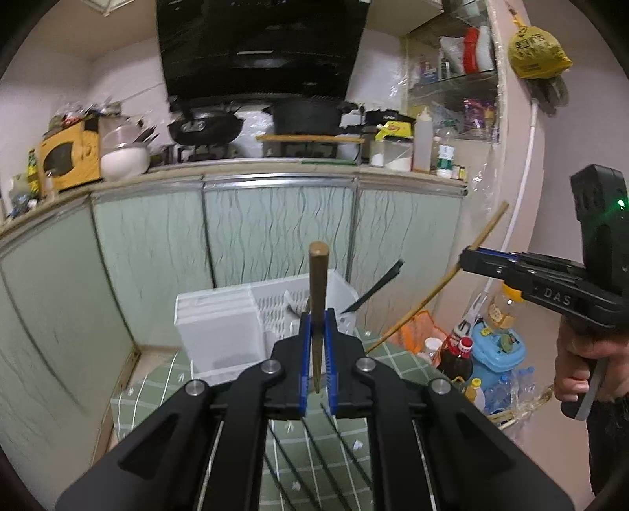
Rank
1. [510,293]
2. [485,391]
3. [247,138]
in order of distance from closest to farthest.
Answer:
[485,391] → [510,293] → [247,138]

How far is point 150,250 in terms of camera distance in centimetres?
66.1

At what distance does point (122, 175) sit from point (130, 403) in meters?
0.65

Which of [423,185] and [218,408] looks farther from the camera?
[423,185]

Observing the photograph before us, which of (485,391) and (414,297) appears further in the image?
(414,297)

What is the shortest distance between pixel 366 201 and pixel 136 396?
75.7cm

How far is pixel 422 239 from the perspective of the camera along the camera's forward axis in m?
0.80

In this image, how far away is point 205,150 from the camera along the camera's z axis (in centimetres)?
90.0

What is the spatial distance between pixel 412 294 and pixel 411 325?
0.434 feet

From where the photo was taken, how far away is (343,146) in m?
1.13

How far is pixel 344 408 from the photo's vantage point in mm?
64

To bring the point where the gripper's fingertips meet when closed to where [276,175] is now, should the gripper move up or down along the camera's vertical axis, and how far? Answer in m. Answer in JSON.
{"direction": "up", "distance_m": 0.277}

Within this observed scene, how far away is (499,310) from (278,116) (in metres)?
1.14

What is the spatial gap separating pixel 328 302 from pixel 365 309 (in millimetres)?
527

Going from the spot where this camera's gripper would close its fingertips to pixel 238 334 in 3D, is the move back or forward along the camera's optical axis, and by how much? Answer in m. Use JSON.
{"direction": "forward", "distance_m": 0.151}

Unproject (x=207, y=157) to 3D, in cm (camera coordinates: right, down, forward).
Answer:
(-44.1, -42.6, 86.0)

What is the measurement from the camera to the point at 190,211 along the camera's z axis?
638mm

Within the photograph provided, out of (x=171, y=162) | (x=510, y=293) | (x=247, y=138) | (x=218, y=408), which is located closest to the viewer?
(x=218, y=408)

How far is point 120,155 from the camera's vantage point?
0.51 meters

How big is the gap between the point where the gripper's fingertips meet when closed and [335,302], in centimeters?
25.3

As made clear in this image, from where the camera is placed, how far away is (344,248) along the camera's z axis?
773 mm

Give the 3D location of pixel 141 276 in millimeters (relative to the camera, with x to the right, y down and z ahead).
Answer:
(-611, 53, 691)

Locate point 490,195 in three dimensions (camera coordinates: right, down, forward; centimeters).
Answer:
(56.6, -21.5, 61.2)

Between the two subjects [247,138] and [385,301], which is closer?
[385,301]

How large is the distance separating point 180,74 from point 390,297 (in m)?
1.36

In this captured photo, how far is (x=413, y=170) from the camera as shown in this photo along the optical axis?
782mm

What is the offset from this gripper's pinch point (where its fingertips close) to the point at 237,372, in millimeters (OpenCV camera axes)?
(-102, 111, 151)
